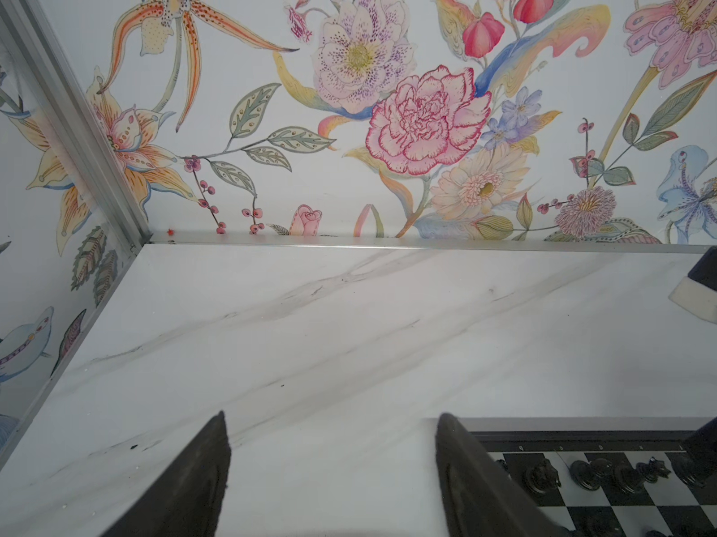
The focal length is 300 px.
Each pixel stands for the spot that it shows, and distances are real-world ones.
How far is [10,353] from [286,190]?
36.5 centimetres

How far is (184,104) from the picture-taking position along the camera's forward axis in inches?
14.17

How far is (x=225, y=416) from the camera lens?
0.954ft

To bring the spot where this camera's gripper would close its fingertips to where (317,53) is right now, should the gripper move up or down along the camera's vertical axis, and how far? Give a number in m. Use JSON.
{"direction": "up", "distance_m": 0.282}

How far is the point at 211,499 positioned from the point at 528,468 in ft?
0.91

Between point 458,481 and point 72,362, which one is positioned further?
point 72,362

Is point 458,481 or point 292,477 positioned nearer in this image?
point 458,481

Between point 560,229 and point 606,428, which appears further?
point 560,229

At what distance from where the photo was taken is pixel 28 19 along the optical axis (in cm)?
27.1

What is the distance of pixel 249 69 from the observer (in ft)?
1.13

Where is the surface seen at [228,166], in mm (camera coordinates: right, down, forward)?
(-189, -139, 420)

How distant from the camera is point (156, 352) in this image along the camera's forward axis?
12.80 inches

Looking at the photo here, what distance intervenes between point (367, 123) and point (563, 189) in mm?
324

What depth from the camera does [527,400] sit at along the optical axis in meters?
0.33

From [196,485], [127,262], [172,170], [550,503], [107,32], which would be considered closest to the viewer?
[196,485]

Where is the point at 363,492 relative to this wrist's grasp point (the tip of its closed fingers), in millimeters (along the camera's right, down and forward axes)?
(12, 130, 168)

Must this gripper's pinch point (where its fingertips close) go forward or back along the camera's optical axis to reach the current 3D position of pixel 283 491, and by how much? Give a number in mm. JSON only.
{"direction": "forward", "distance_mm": 162}

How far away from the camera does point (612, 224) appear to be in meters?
0.54

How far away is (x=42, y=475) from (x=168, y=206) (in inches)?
13.27

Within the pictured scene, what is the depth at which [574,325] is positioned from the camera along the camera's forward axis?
40.4 cm

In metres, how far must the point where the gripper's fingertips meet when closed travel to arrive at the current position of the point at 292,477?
0.21

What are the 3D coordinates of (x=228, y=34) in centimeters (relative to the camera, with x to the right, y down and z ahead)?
(-14.6, -24.5, 32.0)

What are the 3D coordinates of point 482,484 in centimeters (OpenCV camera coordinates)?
(2.7, 4.5, 7.1)

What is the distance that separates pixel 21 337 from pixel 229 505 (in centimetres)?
29.8

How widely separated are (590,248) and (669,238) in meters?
0.17

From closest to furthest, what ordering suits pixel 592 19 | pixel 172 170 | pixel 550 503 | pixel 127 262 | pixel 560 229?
pixel 550 503
pixel 592 19
pixel 172 170
pixel 127 262
pixel 560 229

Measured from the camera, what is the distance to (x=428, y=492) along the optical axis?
26.9 centimetres
